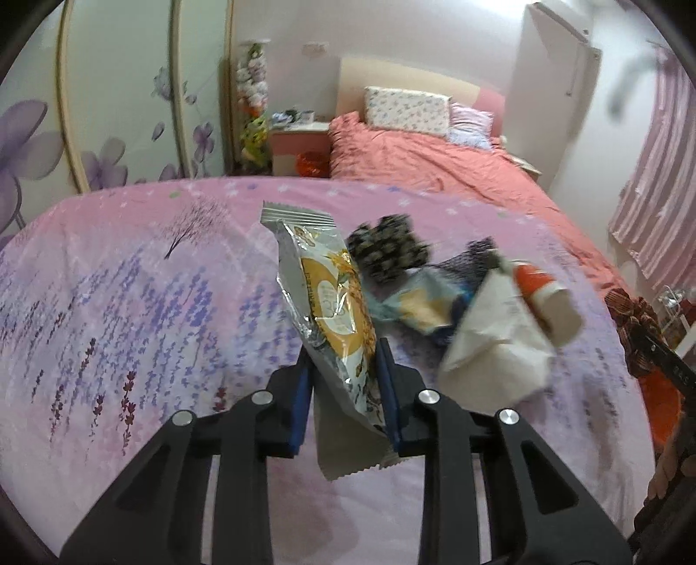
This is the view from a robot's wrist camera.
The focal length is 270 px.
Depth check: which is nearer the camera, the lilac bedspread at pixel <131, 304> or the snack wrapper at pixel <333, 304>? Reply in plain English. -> The snack wrapper, by the look of it.
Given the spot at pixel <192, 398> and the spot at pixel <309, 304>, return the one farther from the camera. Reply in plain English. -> The spot at pixel <192, 398>, it's more distant.
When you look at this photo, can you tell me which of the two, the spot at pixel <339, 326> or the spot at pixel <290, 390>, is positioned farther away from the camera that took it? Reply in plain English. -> The spot at pixel <339, 326>, I'd say.
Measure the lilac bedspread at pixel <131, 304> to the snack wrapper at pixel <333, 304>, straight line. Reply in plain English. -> Just about 23.5 centimetres.
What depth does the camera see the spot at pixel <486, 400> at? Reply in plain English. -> Approximately 14.4 centimetres.
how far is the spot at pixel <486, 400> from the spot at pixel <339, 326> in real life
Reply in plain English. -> roughly 11.9 centimetres
